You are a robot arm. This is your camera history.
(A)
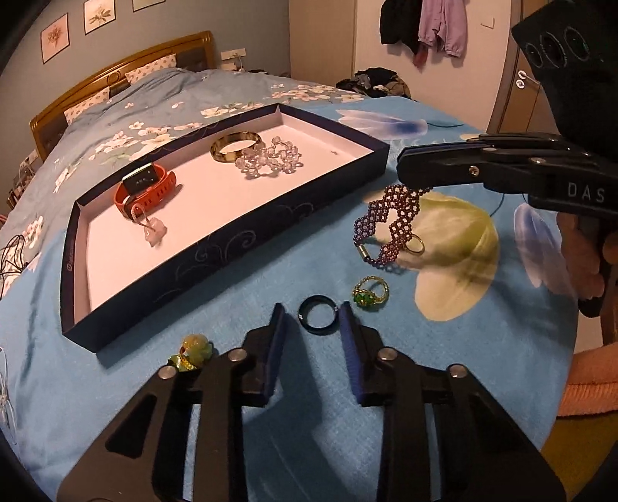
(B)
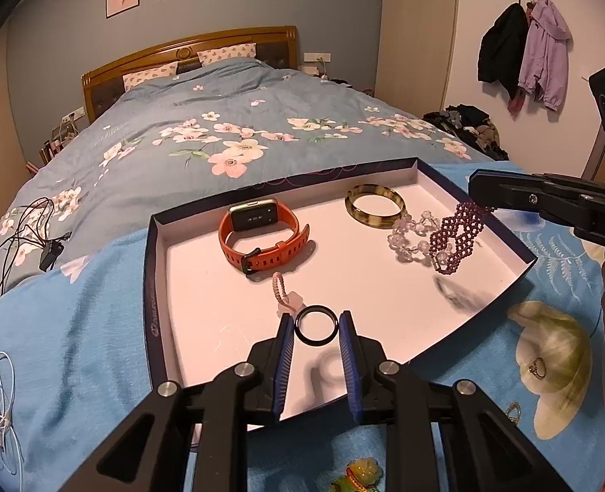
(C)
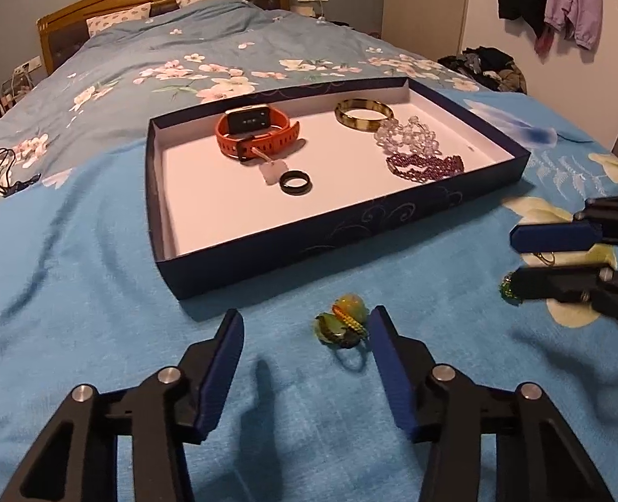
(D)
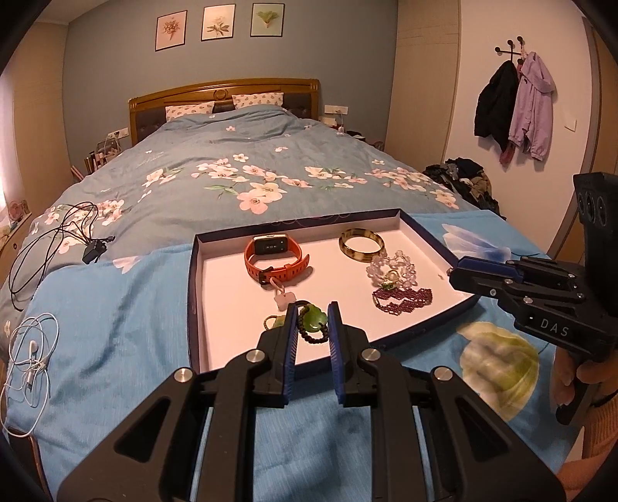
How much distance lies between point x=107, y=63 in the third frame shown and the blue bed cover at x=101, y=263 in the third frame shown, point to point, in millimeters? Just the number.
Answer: 986
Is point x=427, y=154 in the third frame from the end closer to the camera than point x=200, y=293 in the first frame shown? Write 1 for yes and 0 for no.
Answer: 0
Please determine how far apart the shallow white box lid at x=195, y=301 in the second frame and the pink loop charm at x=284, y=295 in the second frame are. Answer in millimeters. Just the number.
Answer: 66
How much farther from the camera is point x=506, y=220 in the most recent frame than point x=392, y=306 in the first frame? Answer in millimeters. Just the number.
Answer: 1110
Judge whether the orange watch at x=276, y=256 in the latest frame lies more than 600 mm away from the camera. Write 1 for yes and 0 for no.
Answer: 0
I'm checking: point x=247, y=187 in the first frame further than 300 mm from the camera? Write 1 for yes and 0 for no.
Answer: 0
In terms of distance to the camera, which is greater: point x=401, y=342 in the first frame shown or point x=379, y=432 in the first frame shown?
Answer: point x=401, y=342 in the first frame shown
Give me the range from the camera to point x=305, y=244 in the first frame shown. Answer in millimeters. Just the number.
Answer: 162
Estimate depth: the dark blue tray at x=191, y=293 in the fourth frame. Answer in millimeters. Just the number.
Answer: 196
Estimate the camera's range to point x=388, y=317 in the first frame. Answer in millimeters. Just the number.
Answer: 128
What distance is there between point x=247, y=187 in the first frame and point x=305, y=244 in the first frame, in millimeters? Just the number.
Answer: 86
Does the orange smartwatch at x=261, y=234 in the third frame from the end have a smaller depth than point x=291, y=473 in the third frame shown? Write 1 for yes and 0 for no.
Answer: 0
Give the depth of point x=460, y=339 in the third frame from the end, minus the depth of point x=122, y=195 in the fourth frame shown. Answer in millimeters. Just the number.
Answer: -495
